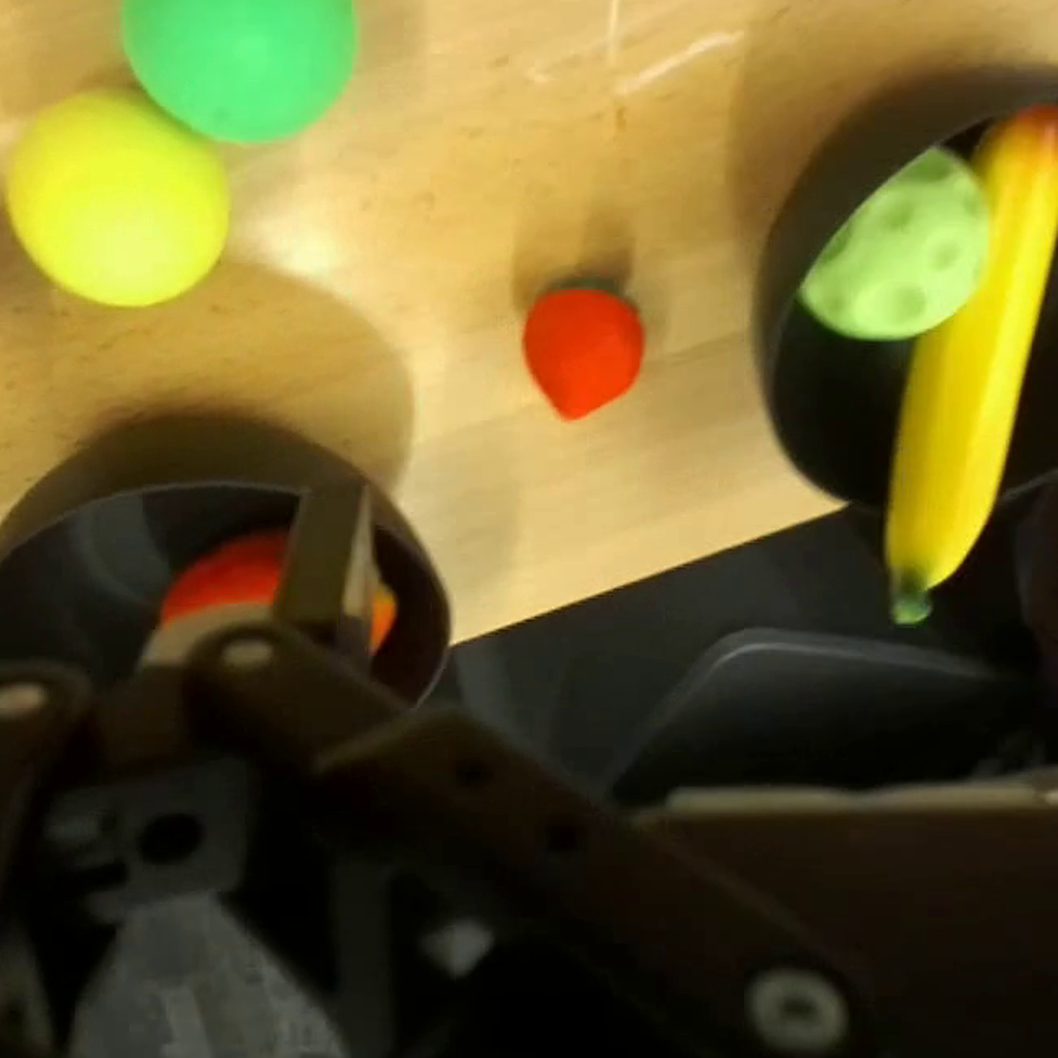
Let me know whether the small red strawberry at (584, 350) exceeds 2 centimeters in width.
yes
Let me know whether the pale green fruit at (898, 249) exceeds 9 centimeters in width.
no
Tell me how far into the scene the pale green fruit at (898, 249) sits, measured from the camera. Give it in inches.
13.9
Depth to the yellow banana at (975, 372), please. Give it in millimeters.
401
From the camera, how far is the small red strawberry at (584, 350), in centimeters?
40.1
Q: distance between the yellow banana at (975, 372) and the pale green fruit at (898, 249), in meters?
0.071
